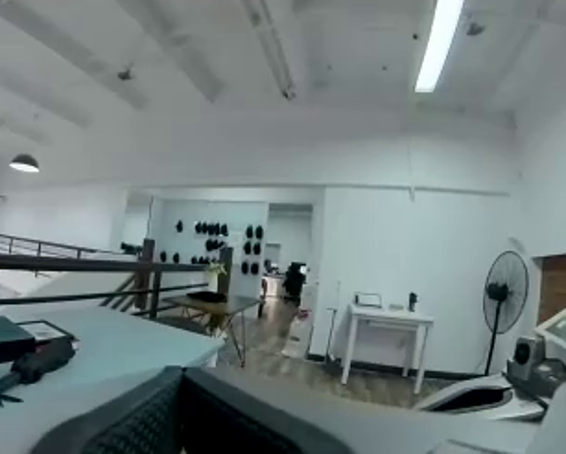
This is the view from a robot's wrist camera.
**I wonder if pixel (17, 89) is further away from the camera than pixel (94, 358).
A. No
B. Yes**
B

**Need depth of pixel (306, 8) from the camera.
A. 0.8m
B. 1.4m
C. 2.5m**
C

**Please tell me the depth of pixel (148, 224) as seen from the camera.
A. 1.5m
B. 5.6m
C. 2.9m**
B

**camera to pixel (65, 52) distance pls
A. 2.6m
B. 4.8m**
A

